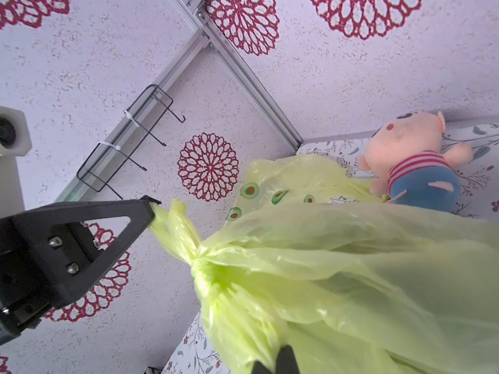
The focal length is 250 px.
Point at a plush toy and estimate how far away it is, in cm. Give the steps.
Location: (408, 163)
Edges: (369, 141), (453, 169)
Size in the image = √((453 - 369)² + (169 - 141)²) = 89 px
Real size ≈ 12.7 cm
Distance from the camera = focal length × real size / size in the image = 250 × 12.7 / 89 = 35.7 cm
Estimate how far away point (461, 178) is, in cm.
38.4
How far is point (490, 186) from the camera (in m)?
0.351
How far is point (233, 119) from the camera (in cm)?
71.2
